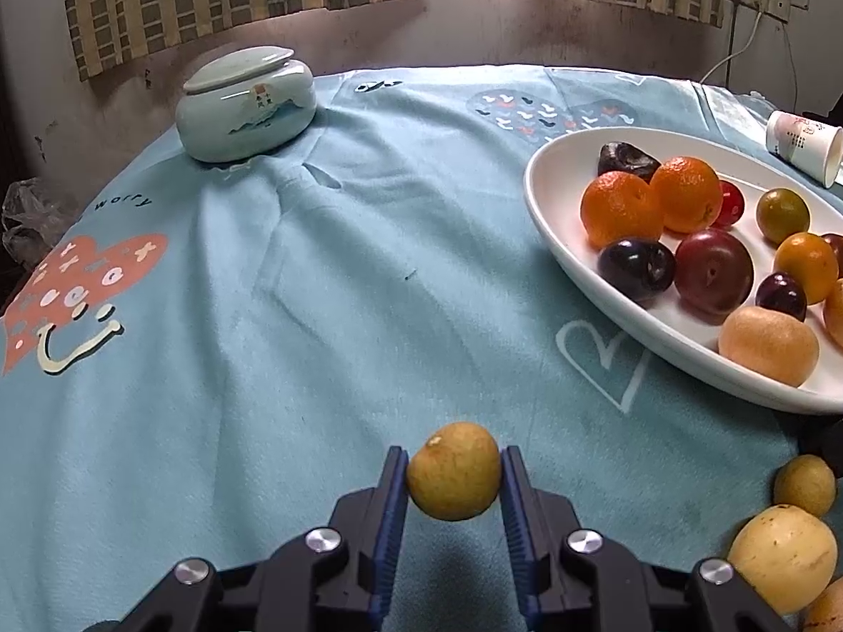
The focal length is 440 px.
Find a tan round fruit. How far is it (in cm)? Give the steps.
Location: (453, 474)
Edge pixels: (406, 471), (500, 471)
Size in pixels = 500 − 406 = 94 px
Actual size ≈ 2.5 cm
Depth = focal length × actual size / size in pixels = 440 × 2.5 / 94 = 11.7 cm
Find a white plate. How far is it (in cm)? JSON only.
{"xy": [552, 174], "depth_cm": 24.0}
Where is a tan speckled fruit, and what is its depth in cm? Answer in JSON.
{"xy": [786, 552], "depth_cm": 9.0}
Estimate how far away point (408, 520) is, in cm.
13.4
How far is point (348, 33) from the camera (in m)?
0.786
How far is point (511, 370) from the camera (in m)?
0.173
